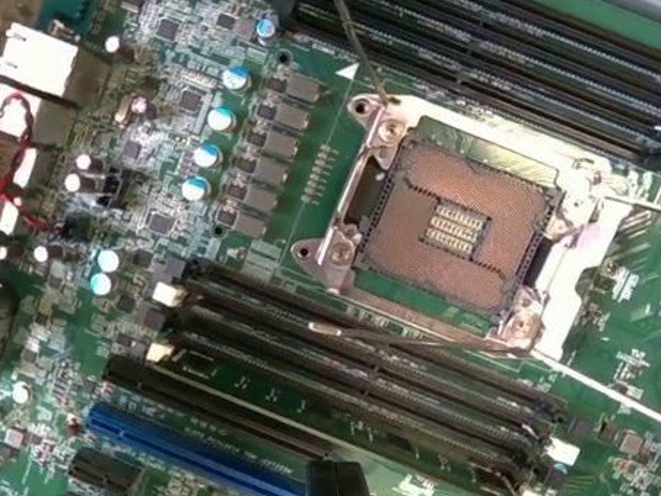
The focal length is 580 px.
How far from the camera would you say the empty processor socket located at (448, 216) is?
approx. 8.4 inches
What distance is the spot at (296, 124) from the camera at?
approx. 8.0 inches
What's the depth to the spot at (635, 171)?
approx. 8.3 inches
What distance separates the spot at (371, 92) from the camera?
approx. 8.3 inches
Would you say the spot at (47, 413) sits under 4.9 inches away from the camera? Write 1 for yes and 0 for no.
0
What's the range from the camera to the spot at (190, 139)?
approx. 8.3 inches
The spot at (308, 107) is how far from the camera?
approx. 8.2 inches
